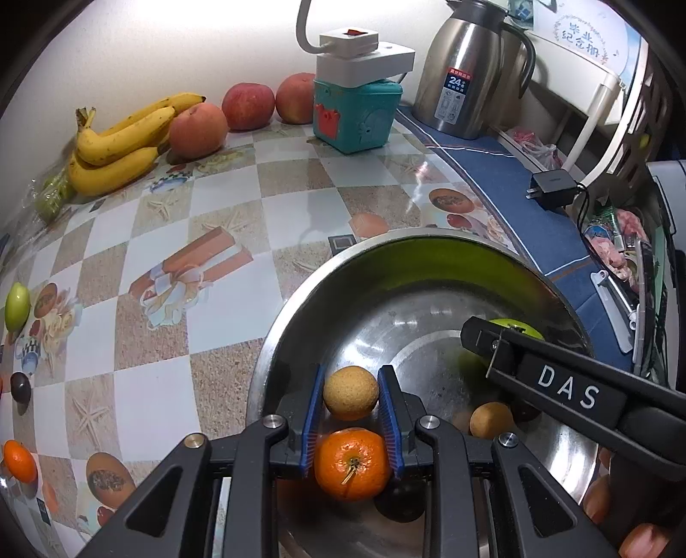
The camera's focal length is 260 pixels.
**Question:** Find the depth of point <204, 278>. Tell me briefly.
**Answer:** Measured from the camera, point <204, 278> is 166 millimetres away.

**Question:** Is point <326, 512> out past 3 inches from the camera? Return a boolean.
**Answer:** True

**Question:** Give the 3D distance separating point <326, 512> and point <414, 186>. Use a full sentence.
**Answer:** Point <414, 186> lies at a distance from point <326, 512> of about 279 millimetres.

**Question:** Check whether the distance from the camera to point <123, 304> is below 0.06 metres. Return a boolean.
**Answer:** False

